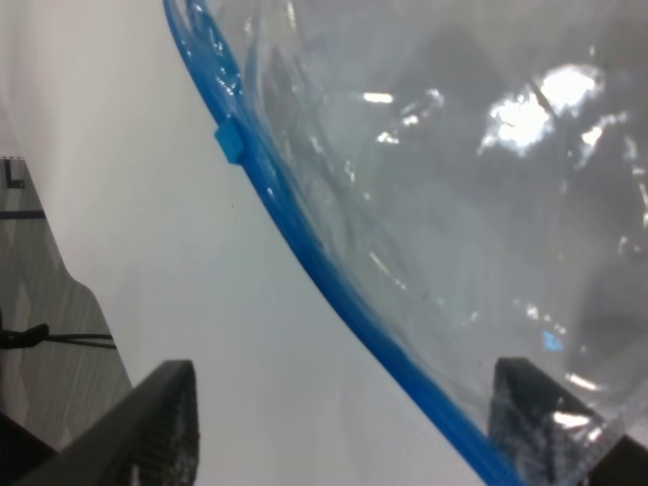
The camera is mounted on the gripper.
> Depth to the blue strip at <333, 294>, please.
21.4 cm
